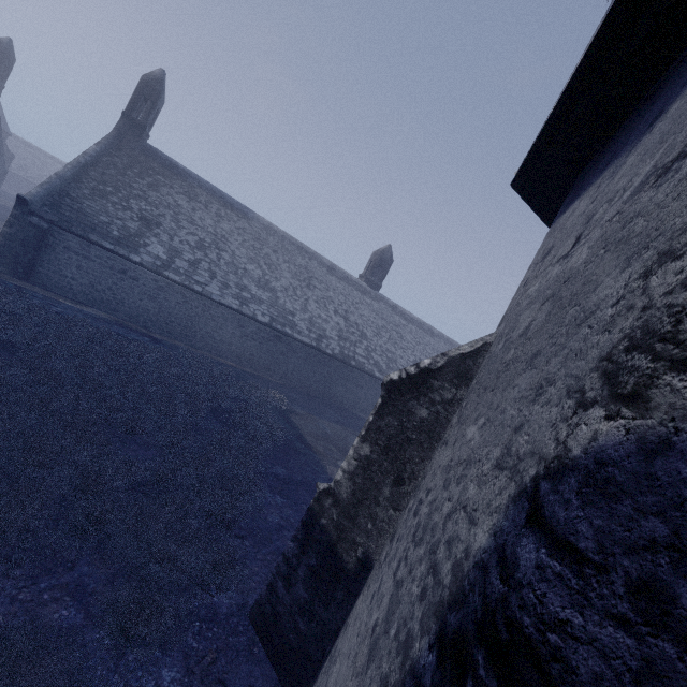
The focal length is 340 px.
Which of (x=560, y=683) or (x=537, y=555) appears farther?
(x=537, y=555)

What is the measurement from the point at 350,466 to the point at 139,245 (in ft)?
56.4

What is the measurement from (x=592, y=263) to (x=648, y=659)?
196 centimetres

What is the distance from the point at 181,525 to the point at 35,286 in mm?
15394

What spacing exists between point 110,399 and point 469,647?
9.72 meters

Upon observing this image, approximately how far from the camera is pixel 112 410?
325 inches

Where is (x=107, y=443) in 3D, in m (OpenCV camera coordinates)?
(-4.66, 1.98, 6.79)

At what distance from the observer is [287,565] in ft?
16.1

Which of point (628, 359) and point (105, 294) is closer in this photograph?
point (628, 359)

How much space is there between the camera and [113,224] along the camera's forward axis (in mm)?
16594

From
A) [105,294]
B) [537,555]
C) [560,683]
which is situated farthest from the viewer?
[105,294]

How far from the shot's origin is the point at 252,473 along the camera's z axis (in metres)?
8.75

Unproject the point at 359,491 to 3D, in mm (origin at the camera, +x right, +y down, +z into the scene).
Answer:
(206, 1954, 4547)

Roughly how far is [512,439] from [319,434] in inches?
541

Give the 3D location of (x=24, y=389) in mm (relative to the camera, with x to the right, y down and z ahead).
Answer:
(-6711, 959, 7219)

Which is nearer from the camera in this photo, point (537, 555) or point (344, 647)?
point (537, 555)

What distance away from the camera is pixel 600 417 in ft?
4.01

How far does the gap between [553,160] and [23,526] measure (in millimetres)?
7903

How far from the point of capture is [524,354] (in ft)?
8.31

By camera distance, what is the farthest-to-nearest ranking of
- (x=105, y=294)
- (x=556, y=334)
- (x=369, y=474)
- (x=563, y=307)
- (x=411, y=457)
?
(x=105, y=294), (x=369, y=474), (x=411, y=457), (x=563, y=307), (x=556, y=334)

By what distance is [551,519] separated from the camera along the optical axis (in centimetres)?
120

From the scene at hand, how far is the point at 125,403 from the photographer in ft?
27.9

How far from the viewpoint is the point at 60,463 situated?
5.79 metres
